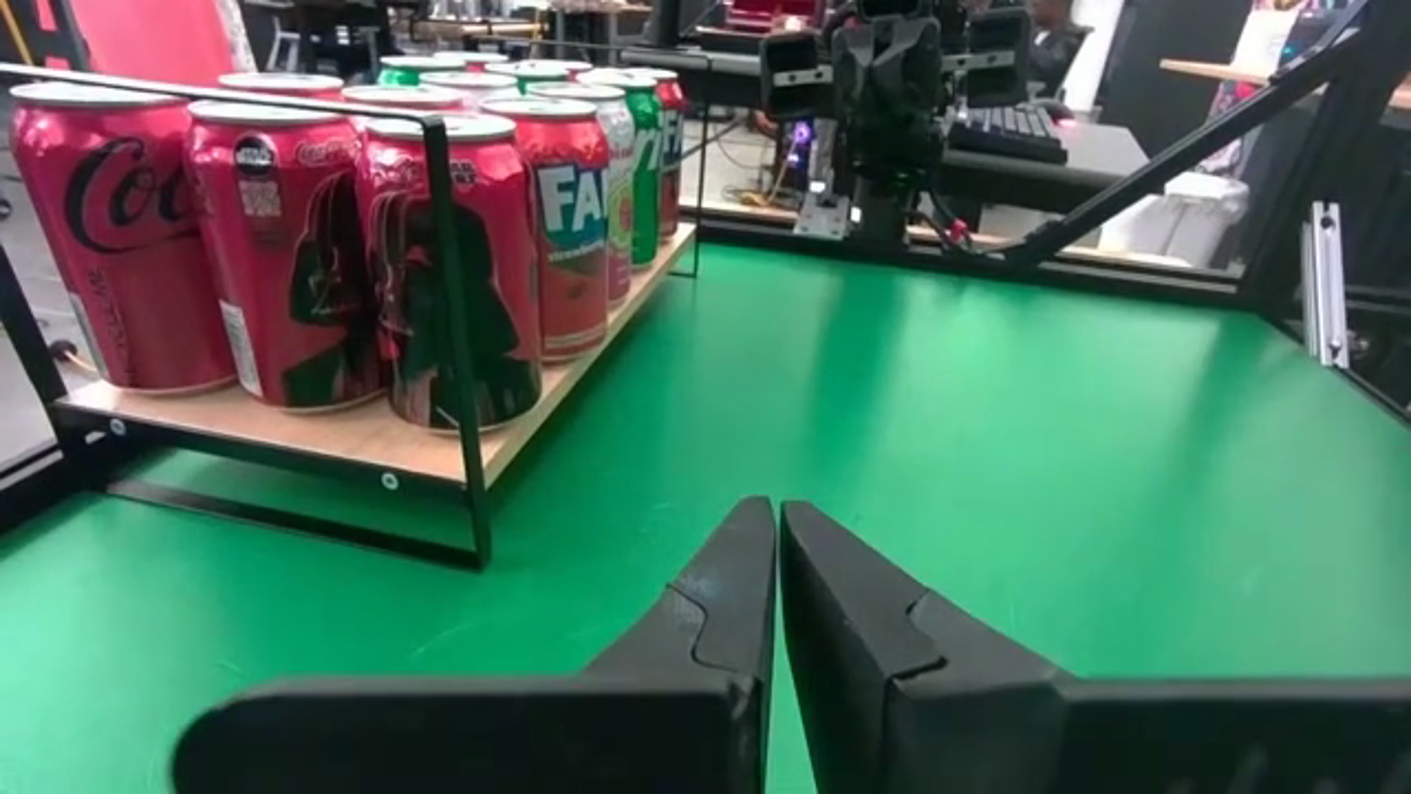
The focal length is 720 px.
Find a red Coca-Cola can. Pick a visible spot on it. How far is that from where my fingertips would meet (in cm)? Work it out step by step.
Where the fingertips would meet: pixel (777, 527), depth ~ 11.0 cm
Red Coca-Cola can: pixel (95, 135), depth ~ 27.0 cm
Forward = object depth - fingertip depth = 27.0 - 11.0 = 16.0 cm
Right of the fingertips ~ -24.6 cm
Down from the fingertips ~ -12.1 cm
Total distance = sqrt(forward**2 + right**2 + down**2) = sqrt(16.0**2 + (-24.6)**2 + (-12.1)**2) = 31.7 cm
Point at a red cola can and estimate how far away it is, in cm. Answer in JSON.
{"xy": [272, 155], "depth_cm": 26.6}
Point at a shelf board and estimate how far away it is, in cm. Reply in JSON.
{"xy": [360, 433], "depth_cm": 31.9}
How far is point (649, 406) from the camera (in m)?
0.47
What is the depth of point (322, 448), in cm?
30.8
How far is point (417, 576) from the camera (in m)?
0.32
